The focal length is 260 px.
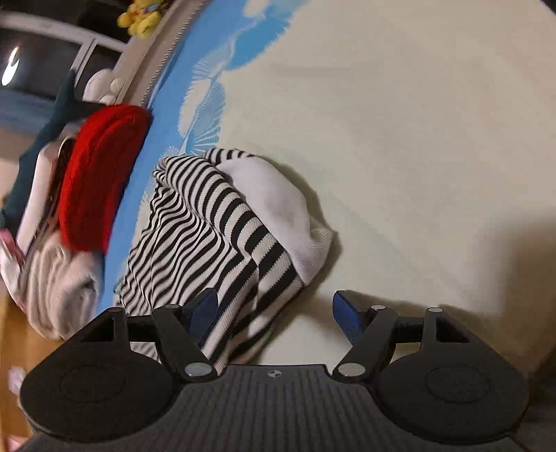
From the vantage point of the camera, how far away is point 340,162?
0.623 feet

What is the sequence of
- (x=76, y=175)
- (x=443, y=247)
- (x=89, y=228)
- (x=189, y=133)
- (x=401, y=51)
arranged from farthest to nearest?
(x=89, y=228) → (x=76, y=175) → (x=189, y=133) → (x=401, y=51) → (x=443, y=247)

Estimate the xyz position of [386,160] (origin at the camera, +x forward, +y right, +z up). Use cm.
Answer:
(16.1, 7.4, 5.0)

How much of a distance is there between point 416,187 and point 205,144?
0.327 meters

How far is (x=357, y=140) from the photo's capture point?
18.1 cm

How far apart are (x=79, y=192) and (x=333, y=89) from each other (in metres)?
0.889

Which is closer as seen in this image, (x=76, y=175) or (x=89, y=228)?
(x=76, y=175)

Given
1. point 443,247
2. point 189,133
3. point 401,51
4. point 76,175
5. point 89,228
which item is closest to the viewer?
point 443,247

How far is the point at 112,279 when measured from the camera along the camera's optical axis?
76.5cm

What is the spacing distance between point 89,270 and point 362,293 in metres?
1.066

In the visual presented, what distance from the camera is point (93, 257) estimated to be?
0.882 m

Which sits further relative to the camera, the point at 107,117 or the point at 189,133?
the point at 107,117

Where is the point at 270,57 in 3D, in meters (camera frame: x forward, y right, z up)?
(0.298, -0.010, 0.243)

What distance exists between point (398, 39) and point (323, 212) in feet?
0.563

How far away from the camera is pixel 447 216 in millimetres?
126

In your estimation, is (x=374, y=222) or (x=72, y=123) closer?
(x=374, y=222)

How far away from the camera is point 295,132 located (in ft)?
0.765

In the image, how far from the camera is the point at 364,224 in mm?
166

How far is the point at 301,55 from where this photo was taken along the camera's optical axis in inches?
9.86

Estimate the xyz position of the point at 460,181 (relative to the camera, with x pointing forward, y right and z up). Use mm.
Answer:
(122, 107, 30)

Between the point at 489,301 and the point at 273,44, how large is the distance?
0.384 metres

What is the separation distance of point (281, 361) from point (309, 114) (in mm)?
217

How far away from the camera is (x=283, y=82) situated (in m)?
0.264
